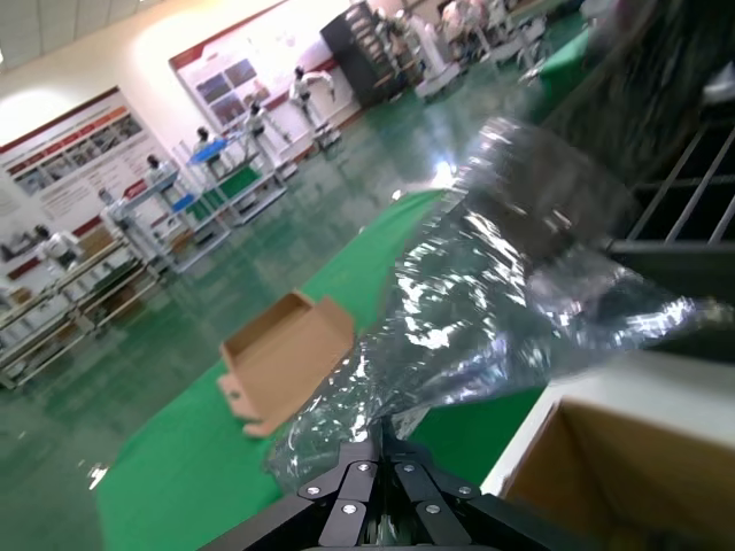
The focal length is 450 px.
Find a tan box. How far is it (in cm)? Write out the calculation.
Position in the image: (284, 352)
Edge pixels: (229, 404), (341, 309)
Span in the image = √((341 - 229)² + (404 - 309)²) = 147 px
Actual span ≈ 29.5 cm
Depth = focal length × actual span / span in the image = 450 × 29.5 / 147 = 90.3 cm
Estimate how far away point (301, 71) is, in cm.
787.7
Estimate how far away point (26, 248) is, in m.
6.588
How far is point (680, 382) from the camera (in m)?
0.466
